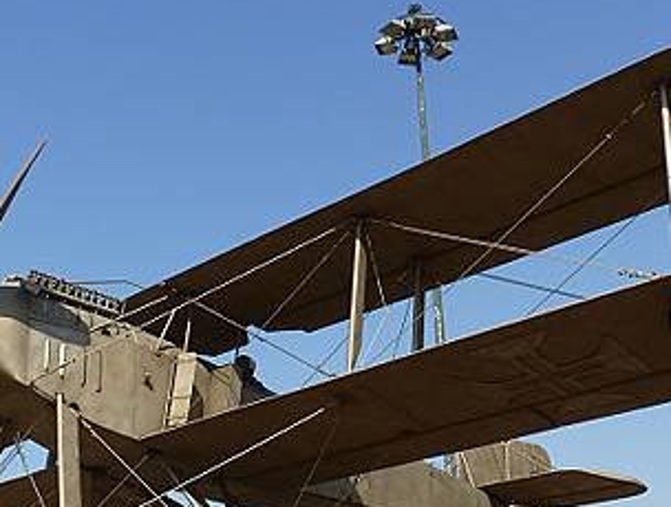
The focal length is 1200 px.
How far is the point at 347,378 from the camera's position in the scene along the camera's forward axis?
35.3 feet

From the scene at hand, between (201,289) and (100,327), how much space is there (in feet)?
6.18

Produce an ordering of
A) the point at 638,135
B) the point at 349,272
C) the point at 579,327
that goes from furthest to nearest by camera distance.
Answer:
1. the point at 349,272
2. the point at 638,135
3. the point at 579,327

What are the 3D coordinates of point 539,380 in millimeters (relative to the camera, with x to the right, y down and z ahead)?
(1799, 1124, 10662)

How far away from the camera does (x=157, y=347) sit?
501 inches

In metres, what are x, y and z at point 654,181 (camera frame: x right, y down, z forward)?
(3.17, -0.70, 12.26)

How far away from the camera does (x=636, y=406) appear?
11271 mm

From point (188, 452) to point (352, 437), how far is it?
68.4 inches

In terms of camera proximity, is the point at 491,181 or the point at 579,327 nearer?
the point at 579,327

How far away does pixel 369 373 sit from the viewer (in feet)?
35.0

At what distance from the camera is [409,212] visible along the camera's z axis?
12.6 m

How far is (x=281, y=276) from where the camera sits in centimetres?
1375

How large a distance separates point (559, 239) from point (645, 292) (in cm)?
373

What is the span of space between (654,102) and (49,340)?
602 cm

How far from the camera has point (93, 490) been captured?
12865 mm

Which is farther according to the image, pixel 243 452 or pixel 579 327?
pixel 243 452

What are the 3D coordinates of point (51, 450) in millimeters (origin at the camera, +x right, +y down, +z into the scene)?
(-3178, 2209, 13219)

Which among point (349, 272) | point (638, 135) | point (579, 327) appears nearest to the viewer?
point (579, 327)

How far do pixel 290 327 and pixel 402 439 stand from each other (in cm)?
325

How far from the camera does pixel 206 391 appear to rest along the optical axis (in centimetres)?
1282

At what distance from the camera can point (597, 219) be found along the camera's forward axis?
12.7 metres

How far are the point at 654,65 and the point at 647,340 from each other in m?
2.36
